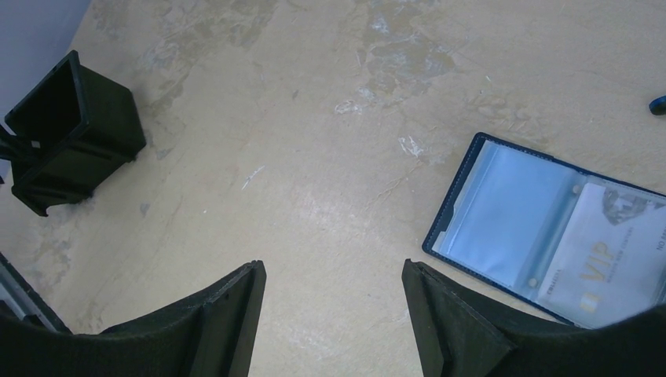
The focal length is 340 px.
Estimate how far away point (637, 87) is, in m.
0.24
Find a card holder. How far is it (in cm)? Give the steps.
Pixel: (530, 210)
Opposite edges: (532, 304), (579, 168)
Span in pixels = sqrt((579 - 532)^2 + (304 - 168)^2) = 144 px
Actual span: about 10.2 cm
Distance = focal length * actual span / span in pixels = 340 * 10.2 / 144 = 24.1 cm
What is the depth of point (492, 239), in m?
0.25
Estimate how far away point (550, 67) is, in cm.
26.6
